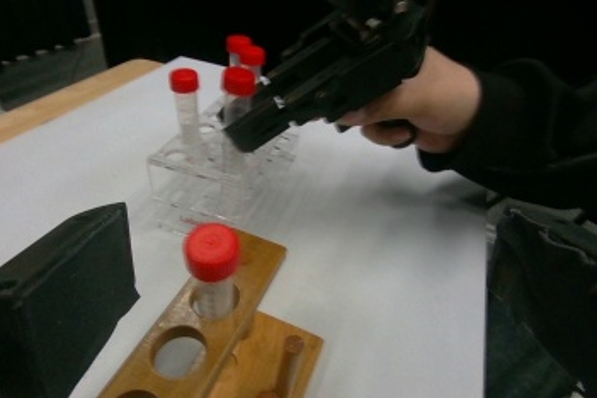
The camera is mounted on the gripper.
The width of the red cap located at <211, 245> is 2.0 cm.
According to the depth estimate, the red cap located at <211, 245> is 13.6 cm from the camera.
